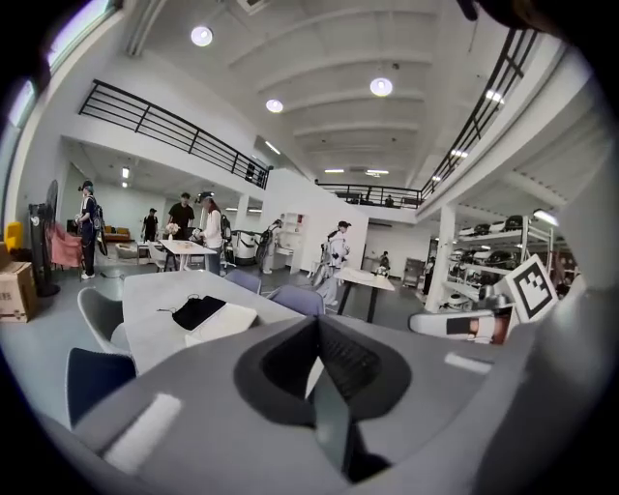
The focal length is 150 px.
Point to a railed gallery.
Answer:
[175, 126]

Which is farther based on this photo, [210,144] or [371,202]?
[371,202]

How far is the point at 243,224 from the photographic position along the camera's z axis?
4.468 meters

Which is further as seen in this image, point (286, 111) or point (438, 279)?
point (286, 111)

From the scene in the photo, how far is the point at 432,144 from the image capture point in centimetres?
310.7

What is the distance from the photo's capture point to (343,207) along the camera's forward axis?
13.741ft

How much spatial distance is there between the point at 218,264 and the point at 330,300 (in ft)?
6.668

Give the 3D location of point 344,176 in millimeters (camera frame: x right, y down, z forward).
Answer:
(1490, -3147, 6135)

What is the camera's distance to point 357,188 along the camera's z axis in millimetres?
5369

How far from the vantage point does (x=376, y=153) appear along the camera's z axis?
5.241 m

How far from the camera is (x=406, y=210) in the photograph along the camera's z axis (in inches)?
181.08

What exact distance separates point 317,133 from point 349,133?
1.226 m

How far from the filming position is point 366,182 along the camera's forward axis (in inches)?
230.02

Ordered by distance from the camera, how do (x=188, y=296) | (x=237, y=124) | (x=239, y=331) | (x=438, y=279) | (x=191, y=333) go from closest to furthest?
(x=191, y=333)
(x=239, y=331)
(x=188, y=296)
(x=438, y=279)
(x=237, y=124)

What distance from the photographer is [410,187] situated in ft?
16.992

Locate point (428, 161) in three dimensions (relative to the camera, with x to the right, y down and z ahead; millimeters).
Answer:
(4014, -2890, 3788)

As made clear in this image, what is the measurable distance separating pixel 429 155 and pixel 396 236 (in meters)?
3.038

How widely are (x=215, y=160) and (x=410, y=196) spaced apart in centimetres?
653.3
